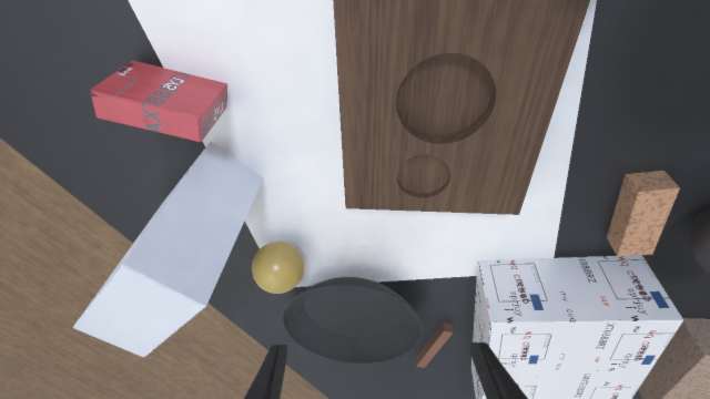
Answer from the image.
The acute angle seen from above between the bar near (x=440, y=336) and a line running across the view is 76 degrees.
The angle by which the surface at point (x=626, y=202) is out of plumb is 0 degrees.
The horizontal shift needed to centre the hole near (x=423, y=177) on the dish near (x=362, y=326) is 17.2 cm.
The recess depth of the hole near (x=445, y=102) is 1.0 cm.
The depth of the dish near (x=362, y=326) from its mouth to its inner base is 1.9 cm.
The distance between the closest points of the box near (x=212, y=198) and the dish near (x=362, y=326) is 8.2 cm.
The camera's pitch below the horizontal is 50 degrees.
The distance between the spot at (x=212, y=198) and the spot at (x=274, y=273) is 7.8 cm.
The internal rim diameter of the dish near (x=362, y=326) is 12.1 cm.
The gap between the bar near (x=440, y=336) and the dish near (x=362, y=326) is 2.8 cm.
